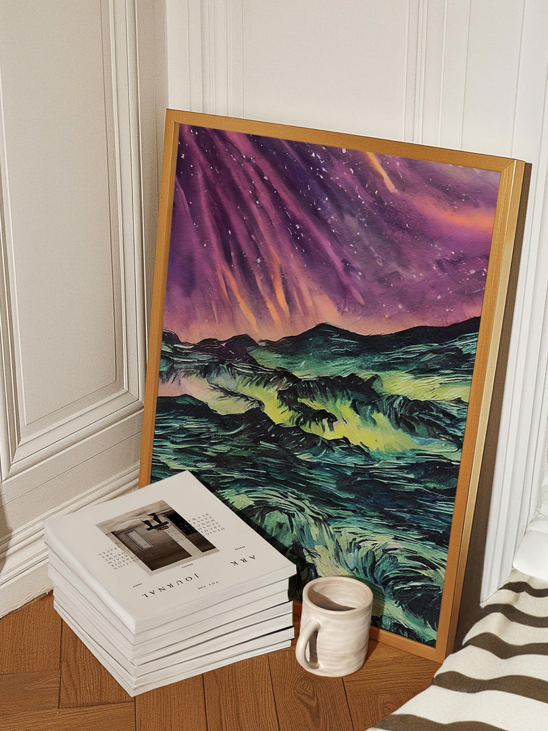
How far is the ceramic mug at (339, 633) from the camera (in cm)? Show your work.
Endpoints: (334, 576), (334, 677)
True size ~ 15.8 cm
Apparent size = 677 - 576 = 101 px
Focal length ~ 890 px
Depth = focal length * true size / apparent size = 890 * 15.8 / 101 = 139.2 cm
